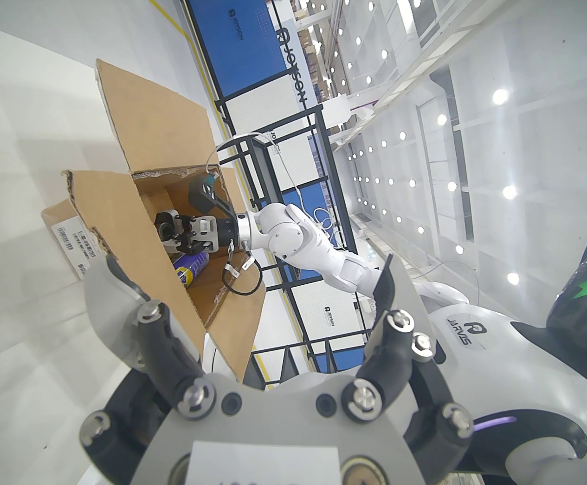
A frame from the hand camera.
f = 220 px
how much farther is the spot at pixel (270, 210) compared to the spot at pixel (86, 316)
roughly 0.17 m
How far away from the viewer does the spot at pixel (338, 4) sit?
roughly 4.17 m
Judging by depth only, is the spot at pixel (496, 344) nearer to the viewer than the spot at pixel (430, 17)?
yes
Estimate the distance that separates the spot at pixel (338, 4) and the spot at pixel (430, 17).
roughly 1.88 m
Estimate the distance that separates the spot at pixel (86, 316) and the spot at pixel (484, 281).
roughly 5.94 m
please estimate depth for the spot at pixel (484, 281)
roughly 4.49 m
